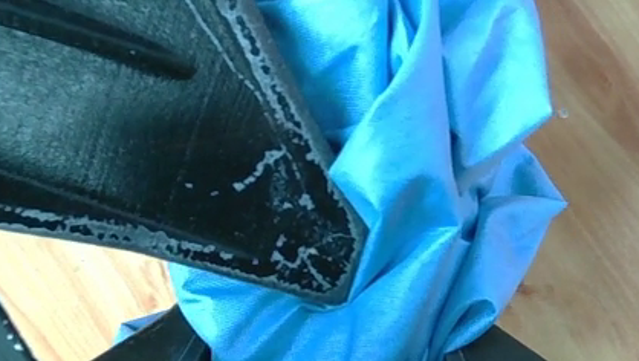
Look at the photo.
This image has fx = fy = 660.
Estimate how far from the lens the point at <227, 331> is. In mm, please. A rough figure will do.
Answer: 97 millimeters
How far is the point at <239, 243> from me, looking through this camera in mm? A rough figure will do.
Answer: 85 millimeters
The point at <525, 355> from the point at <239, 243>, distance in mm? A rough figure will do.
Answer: 42 millimeters
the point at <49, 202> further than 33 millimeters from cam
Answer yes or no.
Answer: Yes
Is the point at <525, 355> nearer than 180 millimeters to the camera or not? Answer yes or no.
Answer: Yes
